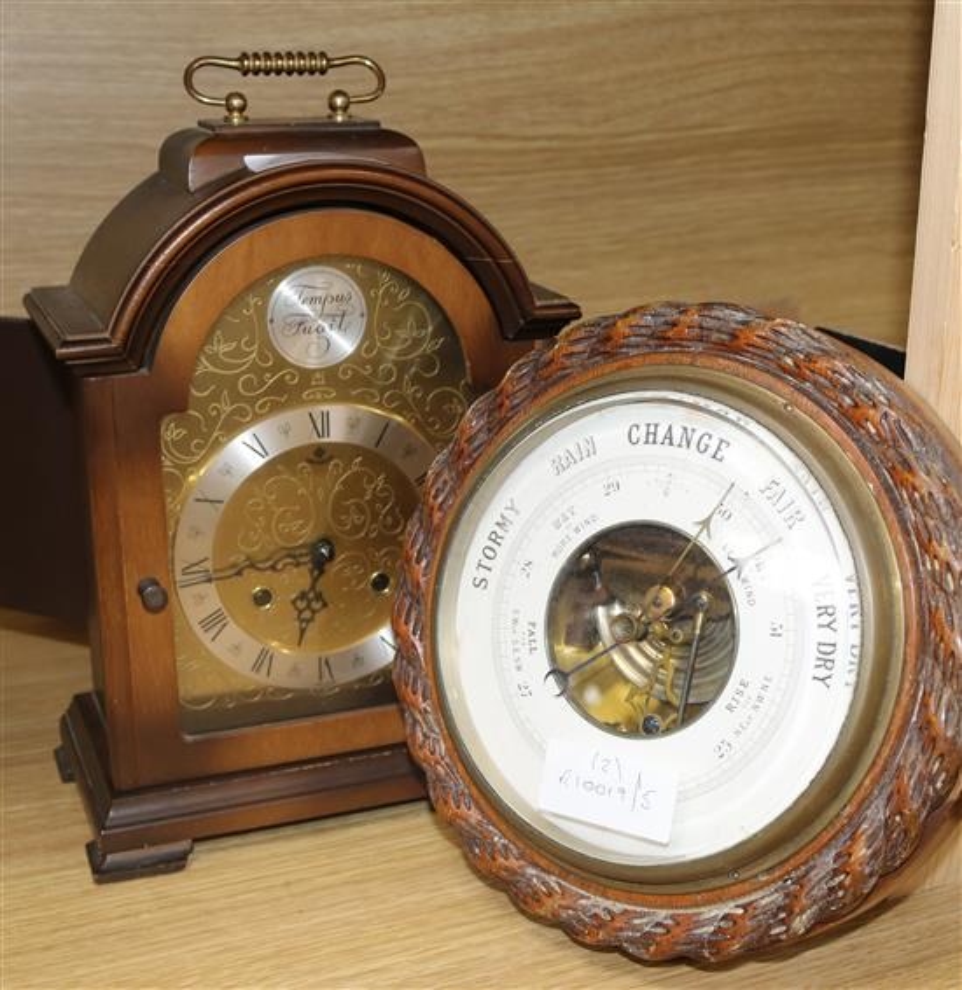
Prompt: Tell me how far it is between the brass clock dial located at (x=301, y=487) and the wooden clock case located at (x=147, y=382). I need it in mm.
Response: 77 mm

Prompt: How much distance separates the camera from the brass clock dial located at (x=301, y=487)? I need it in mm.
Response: 922 mm

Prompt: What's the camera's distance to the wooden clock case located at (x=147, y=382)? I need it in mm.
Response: 885 mm

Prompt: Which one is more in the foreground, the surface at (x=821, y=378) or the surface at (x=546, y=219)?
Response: The surface at (x=821, y=378)

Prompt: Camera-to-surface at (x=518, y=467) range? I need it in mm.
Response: 838 mm

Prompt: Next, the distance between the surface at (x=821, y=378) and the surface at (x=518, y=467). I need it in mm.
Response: 115 mm

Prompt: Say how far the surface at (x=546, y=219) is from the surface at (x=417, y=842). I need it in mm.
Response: 408 mm

